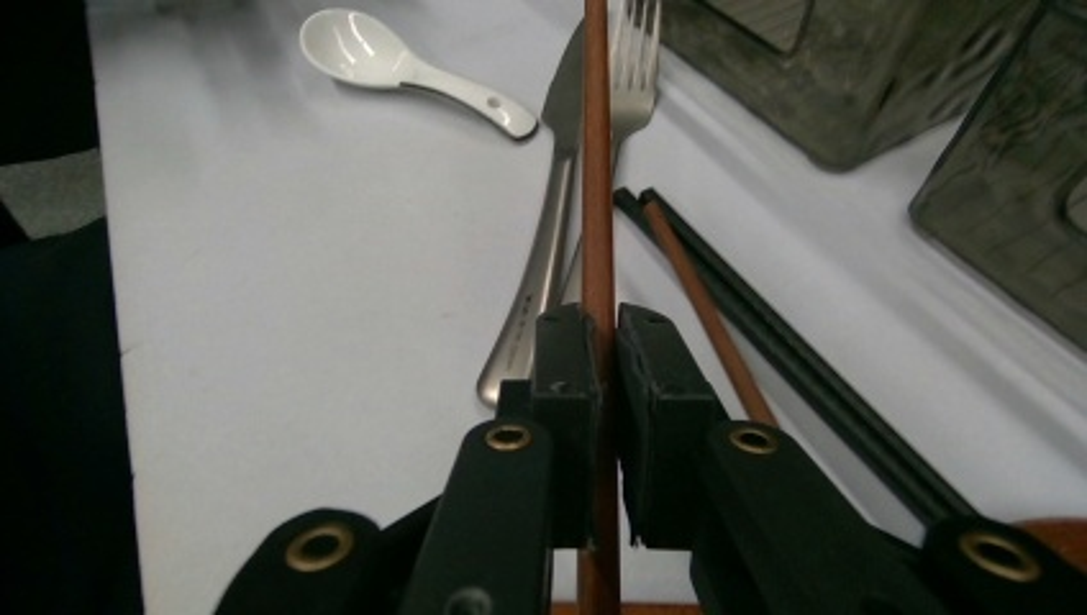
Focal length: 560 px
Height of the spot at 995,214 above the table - 2.2 cm
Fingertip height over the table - 5.8 cm
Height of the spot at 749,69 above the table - 1.8 cm
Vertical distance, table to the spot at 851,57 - 4.3 cm
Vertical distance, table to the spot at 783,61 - 2.9 cm
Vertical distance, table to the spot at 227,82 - 0.0 cm
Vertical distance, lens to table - 15.4 cm
